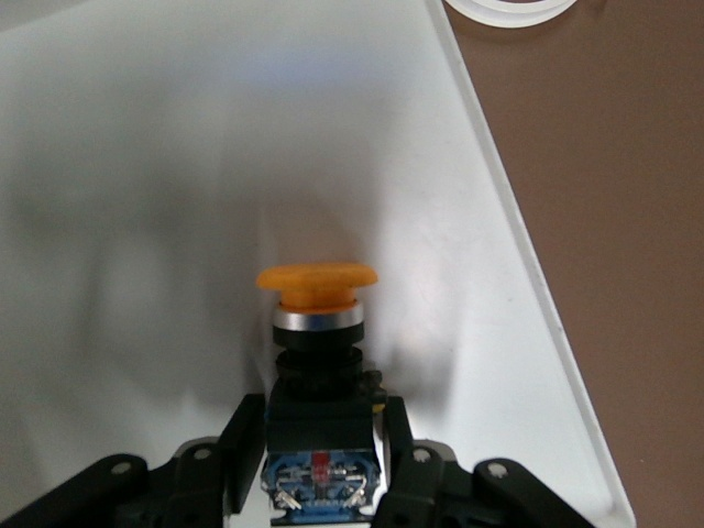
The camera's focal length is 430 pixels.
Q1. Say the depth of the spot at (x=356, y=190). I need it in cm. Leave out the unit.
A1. 15.6

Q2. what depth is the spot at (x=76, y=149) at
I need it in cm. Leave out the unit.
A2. 15.2

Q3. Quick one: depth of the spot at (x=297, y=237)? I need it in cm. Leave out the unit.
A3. 15.6

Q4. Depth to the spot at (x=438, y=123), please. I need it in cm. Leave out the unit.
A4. 15.5

